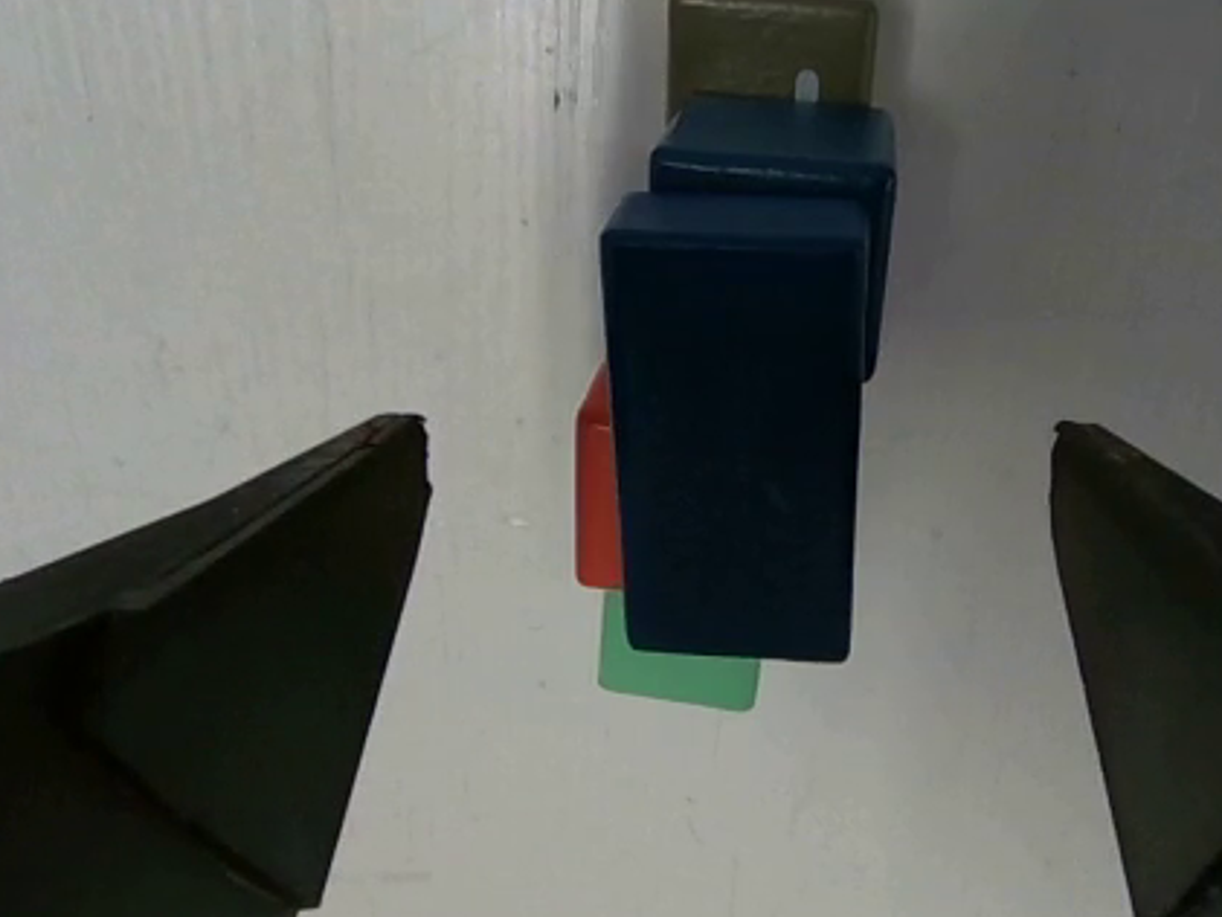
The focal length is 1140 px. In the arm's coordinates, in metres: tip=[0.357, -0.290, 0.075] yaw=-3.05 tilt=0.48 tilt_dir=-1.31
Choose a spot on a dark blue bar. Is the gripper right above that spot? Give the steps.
Dark blue bar: pixel (732, 425)
Going straight down, the gripper lands at: (732, 446)
Offset right in the picture: about 0.002 m
Offset up in the picture: about 0.010 m
Picture right, in the arm's axes = (cos(yaw), sin(yaw)) = (cos(-3.05), sin(-3.05)) = (-0.996, -0.091)
Picture up, in the arm's axes = (-sin(yaw), cos(yaw)) = (0.091, -0.996)
Move = offset right * picture right + offset up * picture up = 0.002 * (-0.996, -0.091) + 0.010 * (0.091, -0.996) = (-0.001, -0.010) m
Target = tip + move = (0.357, -0.290) + (-0.001, -0.010) = (0.356, -0.300) m
Distance to move = sqrt((-0.001)^2 + (-0.010)^2) = 0.010 m
Lined up (within 0.02 m)? 0.010 < 0.02, so yes
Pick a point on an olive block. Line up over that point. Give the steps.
Olive block: pixel (782, 36)
Going straight down, the gripper lands at: (732, 446)
Offset right in the picture: about 0.004 m
Offset up in the picture: about 0.048 m
Picture right, in the arm's axes = (cos(yaw), sin(yaw)) = (cos(-3.05), sin(-3.05)) = (-0.996, -0.091)
Picture up, in the arm's axes = (-sin(yaw), cos(yaw)) = (0.091, -0.996)
Move = offset right * picture right + offset up * picture up = 0.004 * (-0.996, -0.091) + 0.048 * (0.091, -0.996) = (0.000, -0.048) m
Target = tip + move = (0.357, -0.290) + (0.000, -0.048) = (0.357, -0.338) m
Distance to move = sqrt(0.000^2 + (-0.048)^2) = 0.048 m
Lined up to begin with (within 0.02 m)? 0.048 >= 0.02, so no
